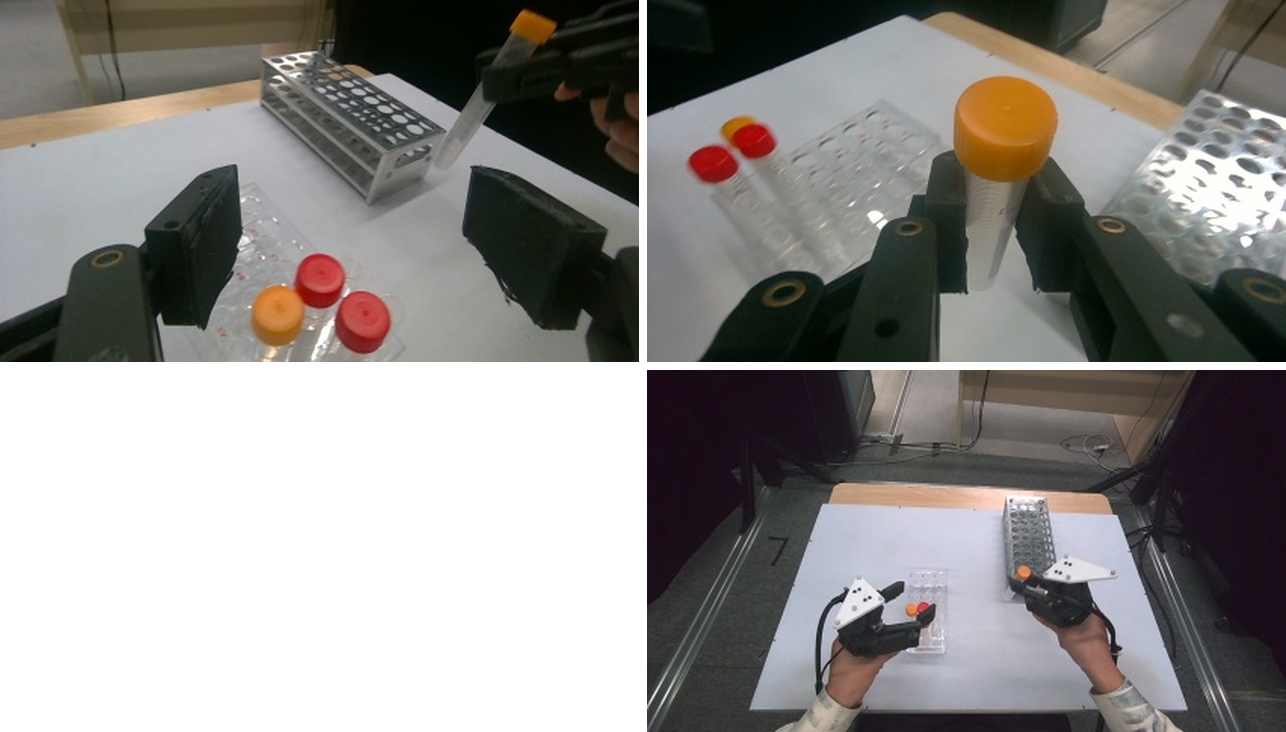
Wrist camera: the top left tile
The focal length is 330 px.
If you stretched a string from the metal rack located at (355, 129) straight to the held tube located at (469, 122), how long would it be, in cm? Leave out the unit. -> 14.6
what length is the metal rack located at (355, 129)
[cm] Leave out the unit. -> 26.2
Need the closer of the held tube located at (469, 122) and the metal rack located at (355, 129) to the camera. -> held tube
